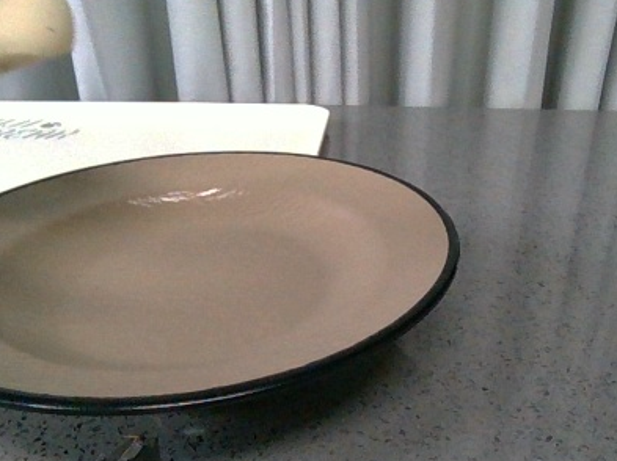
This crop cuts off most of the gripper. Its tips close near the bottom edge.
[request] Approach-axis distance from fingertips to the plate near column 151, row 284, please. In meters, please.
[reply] 0.182 m
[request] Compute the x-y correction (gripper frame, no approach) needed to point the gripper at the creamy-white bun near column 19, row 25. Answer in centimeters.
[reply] left 14.1 cm / up 4.5 cm
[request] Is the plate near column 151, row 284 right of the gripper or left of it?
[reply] left
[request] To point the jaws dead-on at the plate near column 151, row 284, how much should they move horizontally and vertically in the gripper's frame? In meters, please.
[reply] left 0.101 m / down 0.065 m
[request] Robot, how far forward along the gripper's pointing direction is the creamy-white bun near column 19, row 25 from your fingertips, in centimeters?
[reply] 19.6 cm
